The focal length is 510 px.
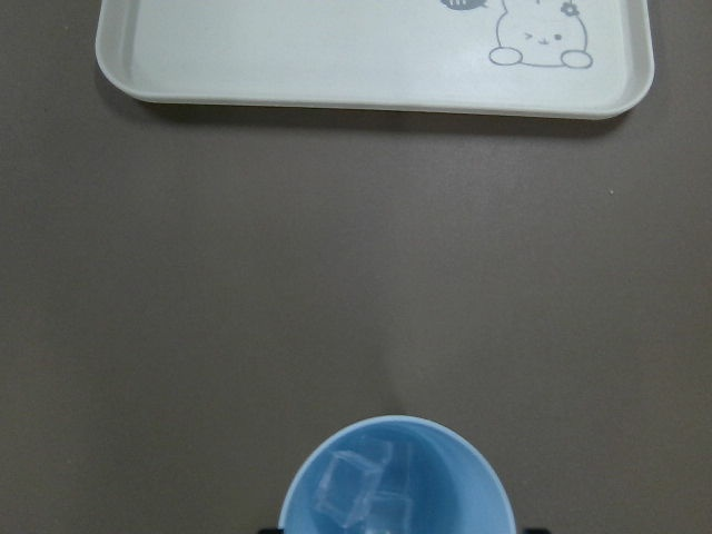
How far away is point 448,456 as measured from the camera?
20.7 cm

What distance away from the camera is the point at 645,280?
27.0 centimetres

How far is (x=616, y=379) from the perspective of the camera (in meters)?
0.26

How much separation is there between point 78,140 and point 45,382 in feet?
0.42

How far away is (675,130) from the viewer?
290mm

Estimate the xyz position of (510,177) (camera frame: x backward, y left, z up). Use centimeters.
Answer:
(-28.1, -8.3, 4.8)

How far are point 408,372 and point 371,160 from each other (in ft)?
0.38

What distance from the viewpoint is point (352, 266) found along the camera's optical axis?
267 millimetres

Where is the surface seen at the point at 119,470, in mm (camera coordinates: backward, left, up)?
(-242, 112, -96)

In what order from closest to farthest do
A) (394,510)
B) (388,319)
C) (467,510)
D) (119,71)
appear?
(467,510) < (394,510) < (388,319) < (119,71)

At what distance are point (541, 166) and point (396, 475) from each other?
0.18 meters

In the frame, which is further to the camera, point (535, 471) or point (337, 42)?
point (337, 42)

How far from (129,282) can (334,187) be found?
0.12 m

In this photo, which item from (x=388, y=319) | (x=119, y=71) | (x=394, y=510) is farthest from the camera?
(x=119, y=71)

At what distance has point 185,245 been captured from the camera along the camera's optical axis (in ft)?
0.88

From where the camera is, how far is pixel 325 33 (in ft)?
0.97

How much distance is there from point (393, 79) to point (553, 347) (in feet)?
0.56

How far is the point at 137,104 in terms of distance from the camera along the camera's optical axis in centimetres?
28.4

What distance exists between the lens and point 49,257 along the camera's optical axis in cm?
26.3

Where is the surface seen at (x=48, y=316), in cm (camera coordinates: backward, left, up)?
(-25.6, 15.4, -2.6)

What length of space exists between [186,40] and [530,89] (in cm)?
19.7

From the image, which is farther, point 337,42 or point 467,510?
point 337,42

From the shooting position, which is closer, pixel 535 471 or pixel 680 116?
pixel 535 471
